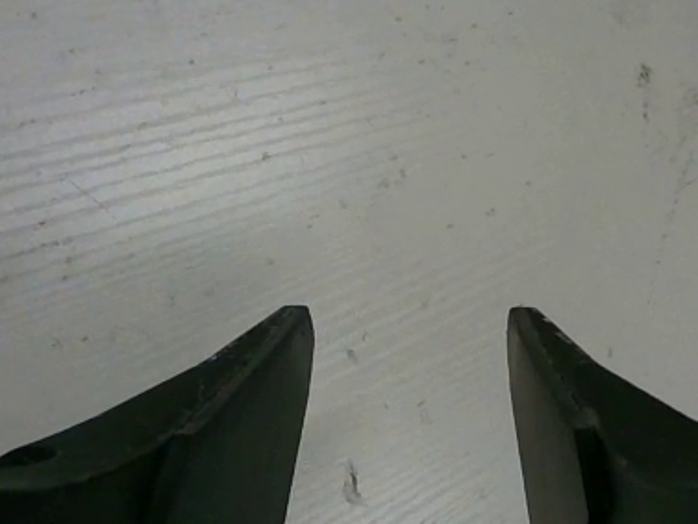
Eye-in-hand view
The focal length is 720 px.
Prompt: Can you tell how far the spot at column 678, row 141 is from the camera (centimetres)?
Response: 29

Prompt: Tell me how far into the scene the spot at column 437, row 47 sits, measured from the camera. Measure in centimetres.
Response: 23

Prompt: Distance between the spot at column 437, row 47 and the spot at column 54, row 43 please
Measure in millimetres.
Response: 114

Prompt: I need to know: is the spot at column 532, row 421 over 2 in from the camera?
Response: Yes

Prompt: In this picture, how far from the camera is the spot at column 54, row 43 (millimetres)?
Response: 179

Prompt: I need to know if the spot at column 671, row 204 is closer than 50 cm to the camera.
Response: Yes

